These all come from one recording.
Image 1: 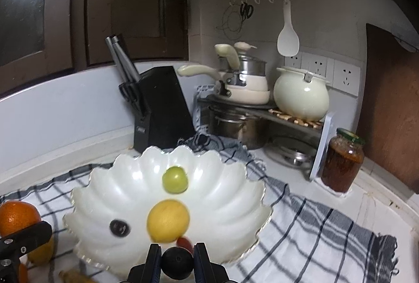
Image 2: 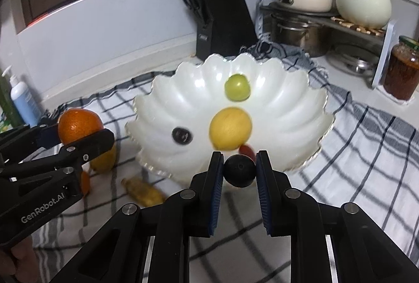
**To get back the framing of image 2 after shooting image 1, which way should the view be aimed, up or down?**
down

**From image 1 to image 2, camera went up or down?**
down

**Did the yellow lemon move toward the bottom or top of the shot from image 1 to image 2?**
top

